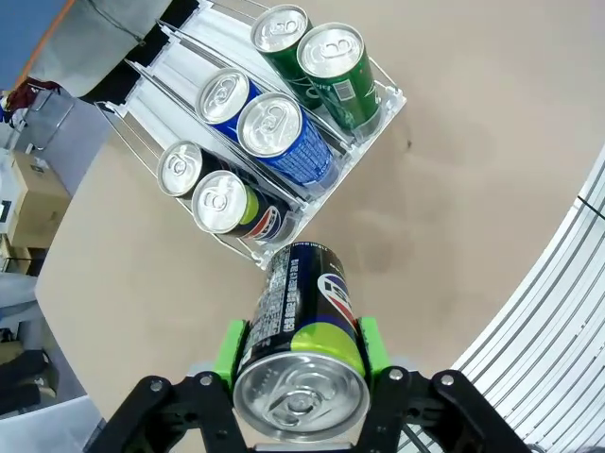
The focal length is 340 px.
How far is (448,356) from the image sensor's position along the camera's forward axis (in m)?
0.316

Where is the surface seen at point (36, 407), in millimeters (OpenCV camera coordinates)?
(-1935, 1293, 1649)

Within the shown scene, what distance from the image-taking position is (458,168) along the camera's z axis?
0.330 m

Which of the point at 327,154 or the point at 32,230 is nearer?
the point at 327,154

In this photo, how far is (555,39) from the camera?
0.296 meters

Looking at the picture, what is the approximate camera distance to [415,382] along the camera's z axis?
0.102 metres

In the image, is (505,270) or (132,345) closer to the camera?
(505,270)

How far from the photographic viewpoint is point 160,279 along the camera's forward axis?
433 mm

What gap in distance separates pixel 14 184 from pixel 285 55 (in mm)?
2132

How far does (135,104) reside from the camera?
18.66 inches

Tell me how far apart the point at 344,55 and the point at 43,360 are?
2634 mm

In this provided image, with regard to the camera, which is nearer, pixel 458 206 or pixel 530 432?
pixel 458 206

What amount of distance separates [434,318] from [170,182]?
0.290 metres

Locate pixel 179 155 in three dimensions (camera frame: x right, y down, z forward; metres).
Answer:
(-0.111, -0.066, 0.286)

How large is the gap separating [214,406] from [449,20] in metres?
0.453

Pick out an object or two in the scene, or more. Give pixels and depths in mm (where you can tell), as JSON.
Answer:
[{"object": "black Pepsi can", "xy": [300, 341], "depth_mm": 109}, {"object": "dispenser", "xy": [389, 93]}]

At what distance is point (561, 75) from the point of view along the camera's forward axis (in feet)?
0.963

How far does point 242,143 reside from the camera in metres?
0.245
